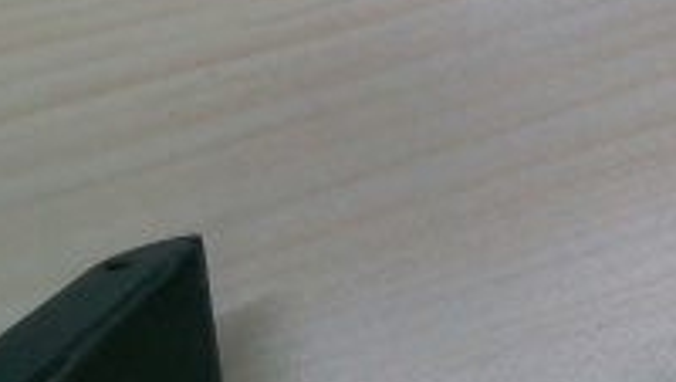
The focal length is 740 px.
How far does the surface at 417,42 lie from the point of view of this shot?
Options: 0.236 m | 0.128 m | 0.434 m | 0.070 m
0.128 m
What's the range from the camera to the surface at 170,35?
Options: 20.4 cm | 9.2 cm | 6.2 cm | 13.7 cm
13.7 cm
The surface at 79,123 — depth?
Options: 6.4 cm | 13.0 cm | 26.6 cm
13.0 cm
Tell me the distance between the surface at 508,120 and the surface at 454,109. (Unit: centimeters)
0.9 cm
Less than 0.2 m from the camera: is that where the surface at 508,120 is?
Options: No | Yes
Yes
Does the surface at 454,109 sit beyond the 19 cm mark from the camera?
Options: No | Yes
No
